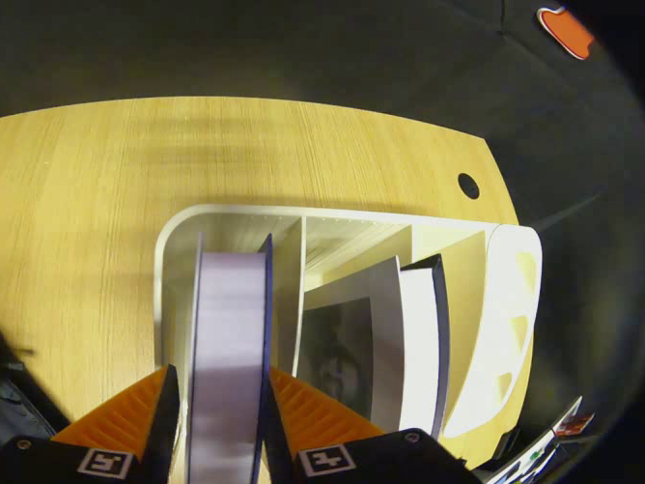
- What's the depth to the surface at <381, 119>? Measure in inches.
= 20.6
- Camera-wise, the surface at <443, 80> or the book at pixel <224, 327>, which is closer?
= book at pixel <224, 327>
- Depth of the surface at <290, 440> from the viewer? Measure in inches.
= 3.3
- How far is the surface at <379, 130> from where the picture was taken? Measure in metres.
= 0.510
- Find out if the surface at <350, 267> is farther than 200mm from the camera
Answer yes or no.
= yes
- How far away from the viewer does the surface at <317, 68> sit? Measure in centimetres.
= 35.0
